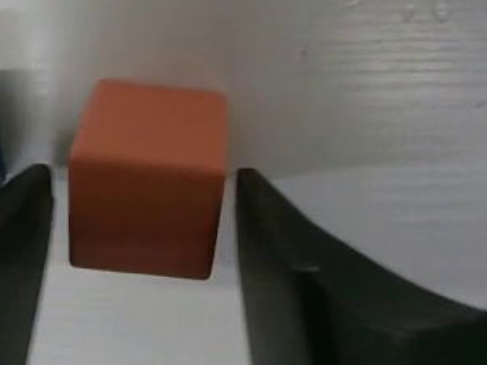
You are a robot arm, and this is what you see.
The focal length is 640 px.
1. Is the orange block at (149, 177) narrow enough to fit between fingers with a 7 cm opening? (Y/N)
Y
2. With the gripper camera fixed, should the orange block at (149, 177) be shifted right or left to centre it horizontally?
right
